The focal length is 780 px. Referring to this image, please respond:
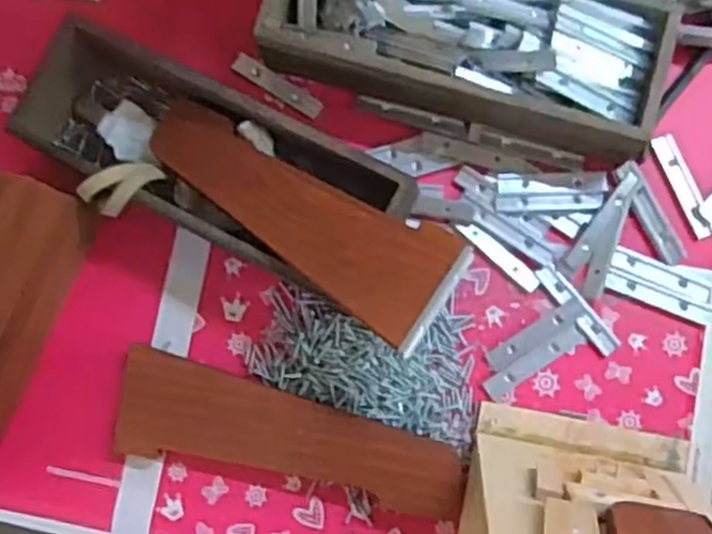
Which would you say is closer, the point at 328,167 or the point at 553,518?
the point at 553,518

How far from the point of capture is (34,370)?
57.6cm

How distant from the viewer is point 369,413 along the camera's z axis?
0.551 metres

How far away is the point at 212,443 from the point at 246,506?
5.2 centimetres

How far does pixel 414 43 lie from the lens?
0.554 meters

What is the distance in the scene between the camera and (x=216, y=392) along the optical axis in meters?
0.569

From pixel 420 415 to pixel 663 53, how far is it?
0.984 ft

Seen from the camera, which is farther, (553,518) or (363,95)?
(363,95)

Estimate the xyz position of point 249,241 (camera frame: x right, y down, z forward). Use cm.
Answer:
(-7.2, -1.7, 52.0)

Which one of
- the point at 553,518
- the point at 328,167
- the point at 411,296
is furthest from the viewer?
the point at 328,167

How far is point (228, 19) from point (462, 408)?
34.5 centimetres

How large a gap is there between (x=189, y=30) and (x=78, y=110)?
0.350ft

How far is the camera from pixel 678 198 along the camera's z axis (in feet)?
1.876

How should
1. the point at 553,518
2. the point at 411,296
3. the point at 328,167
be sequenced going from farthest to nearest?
the point at 328,167 > the point at 411,296 > the point at 553,518

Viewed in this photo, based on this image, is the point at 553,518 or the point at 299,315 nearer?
the point at 553,518

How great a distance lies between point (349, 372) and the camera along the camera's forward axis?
1.818 feet

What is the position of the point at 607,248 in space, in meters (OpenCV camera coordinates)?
(0.182, -0.013, 0.565)

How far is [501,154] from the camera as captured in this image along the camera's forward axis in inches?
22.87

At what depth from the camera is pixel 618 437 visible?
0.542m

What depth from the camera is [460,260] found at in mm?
478

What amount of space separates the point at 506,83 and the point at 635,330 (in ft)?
0.656

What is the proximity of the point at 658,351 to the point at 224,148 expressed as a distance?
0.342 metres

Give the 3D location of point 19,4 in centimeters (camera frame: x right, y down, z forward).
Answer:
(-27.5, -21.4, 63.3)
